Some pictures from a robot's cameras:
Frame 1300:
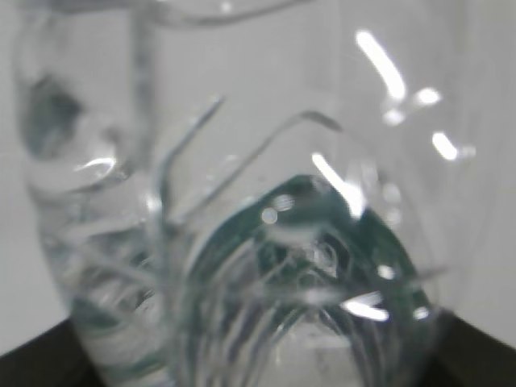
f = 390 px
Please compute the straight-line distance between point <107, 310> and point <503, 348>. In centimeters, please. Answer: 7.5 cm
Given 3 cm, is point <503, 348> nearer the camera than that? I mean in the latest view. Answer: nope
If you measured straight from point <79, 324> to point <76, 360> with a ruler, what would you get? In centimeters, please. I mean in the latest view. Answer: 1.4 cm
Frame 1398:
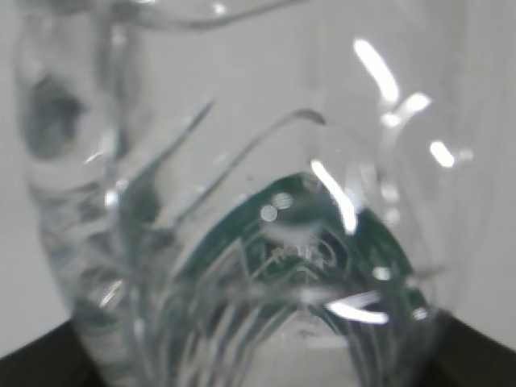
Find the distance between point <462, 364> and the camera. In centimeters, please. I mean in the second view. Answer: 6.4 cm
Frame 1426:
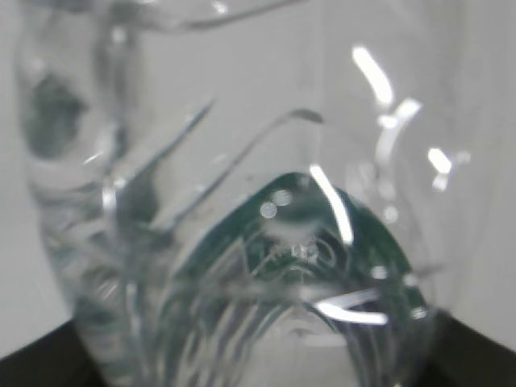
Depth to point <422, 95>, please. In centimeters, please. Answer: 30.4 cm
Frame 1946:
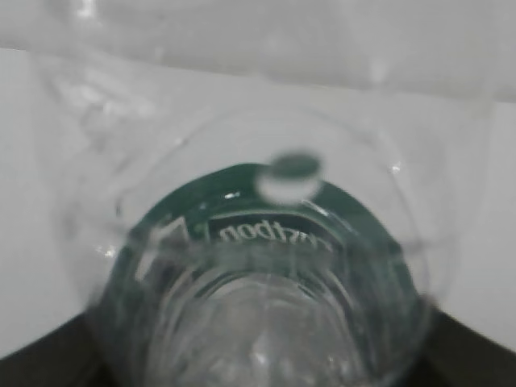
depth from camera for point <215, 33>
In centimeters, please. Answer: 35.5 cm
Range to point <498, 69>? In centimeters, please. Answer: 31.6 cm
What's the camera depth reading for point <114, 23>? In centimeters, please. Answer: 37.4 cm
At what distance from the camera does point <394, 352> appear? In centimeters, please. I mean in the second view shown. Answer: 8.1 cm
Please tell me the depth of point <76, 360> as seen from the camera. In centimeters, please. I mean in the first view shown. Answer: 6.4 cm
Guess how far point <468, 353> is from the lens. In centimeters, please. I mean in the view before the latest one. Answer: 6.8 cm
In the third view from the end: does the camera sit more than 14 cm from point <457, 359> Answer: nope
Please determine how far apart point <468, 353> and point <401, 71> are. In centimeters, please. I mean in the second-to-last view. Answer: 26.9 cm
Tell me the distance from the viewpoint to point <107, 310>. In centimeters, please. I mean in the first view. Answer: 8.2 cm
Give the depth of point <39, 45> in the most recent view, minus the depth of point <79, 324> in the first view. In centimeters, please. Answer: 32.7 cm
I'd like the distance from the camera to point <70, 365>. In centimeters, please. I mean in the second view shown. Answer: 6.3 cm
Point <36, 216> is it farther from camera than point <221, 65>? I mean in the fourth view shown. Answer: nope
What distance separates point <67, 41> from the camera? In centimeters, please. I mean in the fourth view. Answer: 39.3 cm
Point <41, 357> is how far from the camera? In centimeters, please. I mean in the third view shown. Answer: 6.5 cm
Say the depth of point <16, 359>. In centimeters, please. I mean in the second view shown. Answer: 6.5 cm
